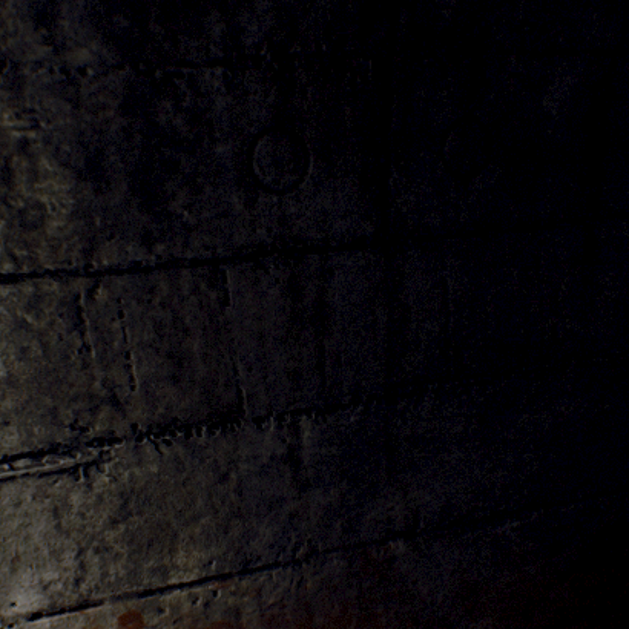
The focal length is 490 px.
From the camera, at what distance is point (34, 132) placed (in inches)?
33.5

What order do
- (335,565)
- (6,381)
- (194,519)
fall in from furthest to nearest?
(335,565) → (194,519) → (6,381)

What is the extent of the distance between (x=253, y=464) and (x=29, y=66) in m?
0.81

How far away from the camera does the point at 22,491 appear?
91 cm

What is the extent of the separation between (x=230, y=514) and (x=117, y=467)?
10.0 inches

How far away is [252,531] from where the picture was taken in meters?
1.01

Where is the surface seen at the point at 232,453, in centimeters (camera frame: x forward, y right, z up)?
(100, -17, -30)

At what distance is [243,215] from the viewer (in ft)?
3.16

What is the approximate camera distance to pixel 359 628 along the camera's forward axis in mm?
1072

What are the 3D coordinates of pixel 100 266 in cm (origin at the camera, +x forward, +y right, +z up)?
(92, -40, 9)

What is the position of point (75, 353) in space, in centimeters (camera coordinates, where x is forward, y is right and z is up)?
(93, -46, -8)

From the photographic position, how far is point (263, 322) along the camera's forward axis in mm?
1001

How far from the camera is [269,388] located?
101cm

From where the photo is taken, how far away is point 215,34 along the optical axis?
0.86 metres

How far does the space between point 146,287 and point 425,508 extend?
2.56 feet

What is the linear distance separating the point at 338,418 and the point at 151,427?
1.28 ft

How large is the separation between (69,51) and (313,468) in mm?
877

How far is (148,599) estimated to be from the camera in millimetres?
968

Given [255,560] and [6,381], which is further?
[255,560]

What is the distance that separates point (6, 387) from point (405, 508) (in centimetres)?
87

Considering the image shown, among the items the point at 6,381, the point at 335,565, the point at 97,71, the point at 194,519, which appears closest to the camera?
the point at 97,71

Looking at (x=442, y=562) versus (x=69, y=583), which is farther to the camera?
(x=442, y=562)

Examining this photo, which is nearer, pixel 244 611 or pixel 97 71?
pixel 97 71
